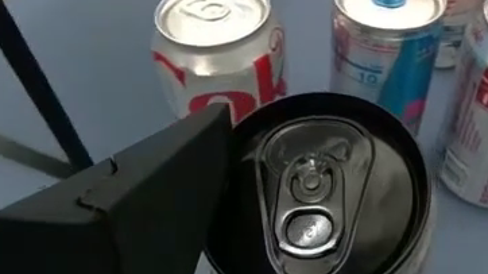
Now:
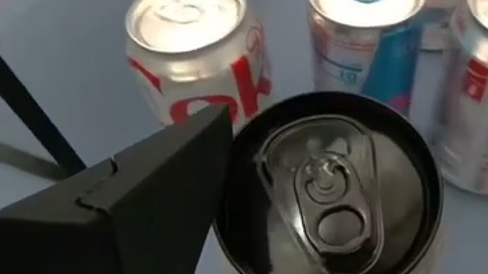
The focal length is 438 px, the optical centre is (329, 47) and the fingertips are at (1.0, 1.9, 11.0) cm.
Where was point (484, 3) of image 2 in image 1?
out of view
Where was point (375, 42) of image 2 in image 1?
[397, 45]
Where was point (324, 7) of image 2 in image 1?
[348, 10]
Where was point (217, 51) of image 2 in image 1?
[241, 48]
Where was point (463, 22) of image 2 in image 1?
[478, 33]
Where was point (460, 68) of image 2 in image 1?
[474, 77]
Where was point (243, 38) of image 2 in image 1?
[266, 37]
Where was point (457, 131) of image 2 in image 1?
[467, 141]
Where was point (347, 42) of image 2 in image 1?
[370, 43]
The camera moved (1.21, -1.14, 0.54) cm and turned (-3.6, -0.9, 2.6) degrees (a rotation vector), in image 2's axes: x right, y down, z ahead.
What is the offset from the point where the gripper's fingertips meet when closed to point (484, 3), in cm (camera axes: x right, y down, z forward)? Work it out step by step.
Same point in image 1: out of view, so can't triangulate
Estimated depth: about 19.7 cm
Right of the camera = (x - centre x) * depth / focal length = (484 - 329) * 19.7 / 438 = 7.0 cm
Down from the camera = (y - centre y) * depth / focal length = (3 - 47) * 19.7 / 438 = -2.0 cm
Offset = (right, down, depth) - fingertips = (7.0, -2.0, 19.7) - (1.0, 1.9, 11.0) = (6.0, -3.9, 8.7) cm
Would the fingertips close on that exact spot? no
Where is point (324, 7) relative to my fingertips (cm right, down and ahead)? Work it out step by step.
Same point in image 1: (348, 10)
Lens distortion: small
With the camera's turn undone = (348, 10) rotated by (3.6, 0.9, -2.6) degrees = (353, -19)
Parallax in x = 353 - 324 = 29 px
Pixels from centre = 353 - 329 = 24 px
Depth = (focal length * move right - pixels from centre * move ahead) / parallax = (438 * 1.21 - 24 * 0.54) / 29 = (529.98 - 12.96) / 29 = 517.02 / 29 = 17.8 cm
Right of the camera = (x - centre x) * depth / focal length = (324 - 329) * 17.8 / 438 = -0.2 cm
Down from the camera = (y - centre y) * depth / focal length = (7 - 47) * 17.8 / 438 = -1.6 cm
Offset = (right, down, depth) - fingertips = (-0.2, -1.6, 17.8) - (1.0, 1.9, 11.0) = (-1.2, -3.5, 6.8) cm
Would the fingertips close on that exact spot? no
